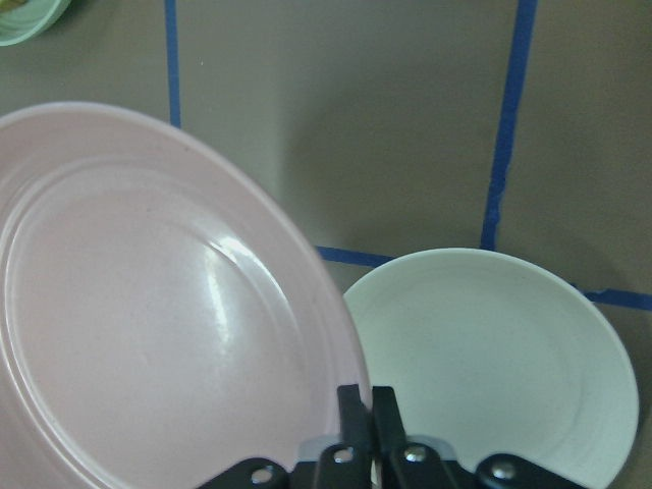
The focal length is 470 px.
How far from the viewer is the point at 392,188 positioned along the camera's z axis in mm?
317

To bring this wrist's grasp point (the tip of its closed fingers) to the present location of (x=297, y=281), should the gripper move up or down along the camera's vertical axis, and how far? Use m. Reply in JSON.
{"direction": "up", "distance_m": 0.045}

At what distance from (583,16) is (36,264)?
0.296 metres

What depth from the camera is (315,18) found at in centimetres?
30.7

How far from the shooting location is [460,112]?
289 mm

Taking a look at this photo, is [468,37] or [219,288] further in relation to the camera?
[468,37]

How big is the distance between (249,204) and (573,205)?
0.692ft

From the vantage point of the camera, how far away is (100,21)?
1.207 ft

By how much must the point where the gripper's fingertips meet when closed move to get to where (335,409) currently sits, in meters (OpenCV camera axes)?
(-0.010, 0.000, 0.007)

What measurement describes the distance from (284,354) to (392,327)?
0.550 ft

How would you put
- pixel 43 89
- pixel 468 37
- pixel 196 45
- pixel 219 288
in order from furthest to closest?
1. pixel 43 89
2. pixel 196 45
3. pixel 468 37
4. pixel 219 288

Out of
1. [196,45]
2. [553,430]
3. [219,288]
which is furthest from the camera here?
[196,45]

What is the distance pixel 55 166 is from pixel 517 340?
0.273 metres

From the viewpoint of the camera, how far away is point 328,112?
0.320m

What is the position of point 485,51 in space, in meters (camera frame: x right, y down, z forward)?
(0.092, -0.114, 0.276)

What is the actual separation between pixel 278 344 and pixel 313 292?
0.032m

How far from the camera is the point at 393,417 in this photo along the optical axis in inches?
5.33

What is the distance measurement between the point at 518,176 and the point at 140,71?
0.289m

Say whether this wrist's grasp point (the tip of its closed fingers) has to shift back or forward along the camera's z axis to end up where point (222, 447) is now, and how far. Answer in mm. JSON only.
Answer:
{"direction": "forward", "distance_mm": 28}

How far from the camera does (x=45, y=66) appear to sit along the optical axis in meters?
0.399

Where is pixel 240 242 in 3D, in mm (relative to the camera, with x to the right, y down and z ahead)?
(-32, -1, 171)

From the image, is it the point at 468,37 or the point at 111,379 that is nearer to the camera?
the point at 111,379

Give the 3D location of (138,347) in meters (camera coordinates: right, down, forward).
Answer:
(-0.077, 0.041, 0.191)

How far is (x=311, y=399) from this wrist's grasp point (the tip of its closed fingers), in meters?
0.023

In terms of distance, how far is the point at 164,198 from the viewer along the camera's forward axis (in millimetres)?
176

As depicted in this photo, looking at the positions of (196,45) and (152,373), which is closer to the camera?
(152,373)

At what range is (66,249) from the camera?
0.191m
